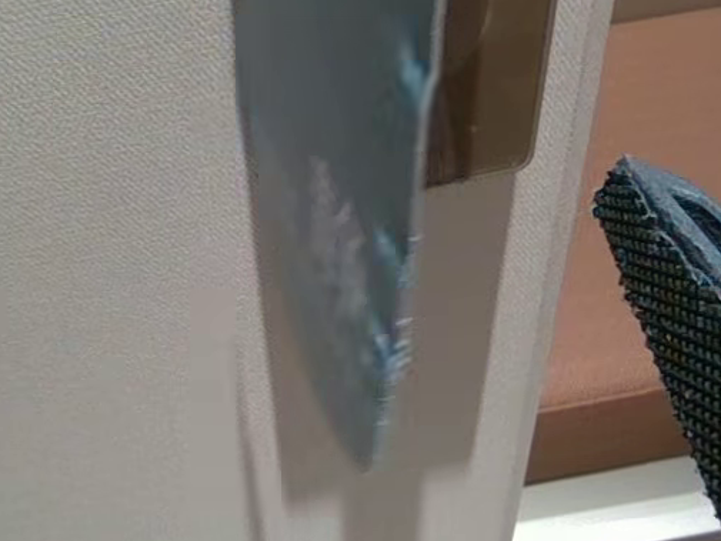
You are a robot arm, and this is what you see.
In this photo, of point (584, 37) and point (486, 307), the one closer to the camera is point (584, 37).
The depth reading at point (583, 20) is twenty-six centimetres.
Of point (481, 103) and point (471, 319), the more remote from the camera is point (471, 319).
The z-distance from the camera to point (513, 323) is thirty-three centimetres.
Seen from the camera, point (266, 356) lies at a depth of thirty-one centimetres.
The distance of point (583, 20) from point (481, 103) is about four centimetres.
